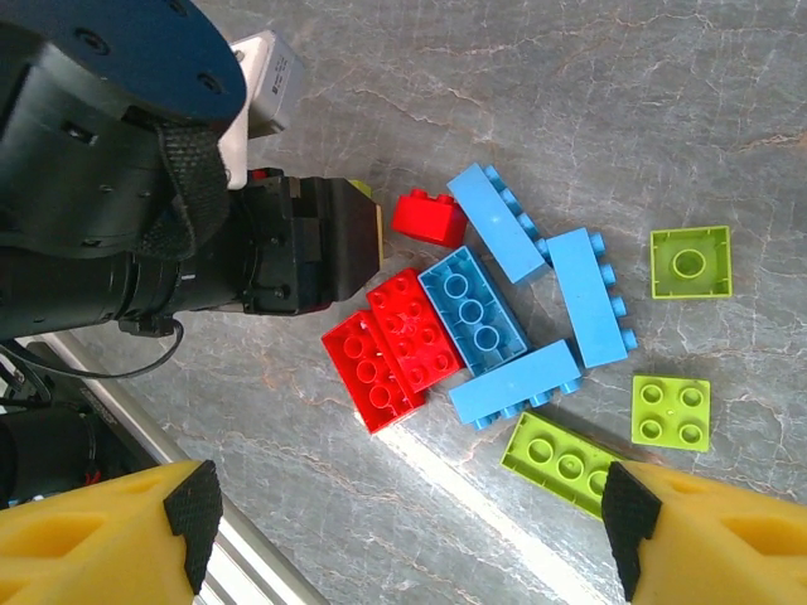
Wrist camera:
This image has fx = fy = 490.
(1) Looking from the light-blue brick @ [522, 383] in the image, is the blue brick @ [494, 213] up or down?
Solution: Up
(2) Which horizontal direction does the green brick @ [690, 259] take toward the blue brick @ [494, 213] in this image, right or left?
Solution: Left
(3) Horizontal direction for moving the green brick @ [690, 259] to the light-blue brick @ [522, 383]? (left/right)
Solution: Left
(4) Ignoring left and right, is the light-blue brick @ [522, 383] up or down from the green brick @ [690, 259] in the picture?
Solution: Down
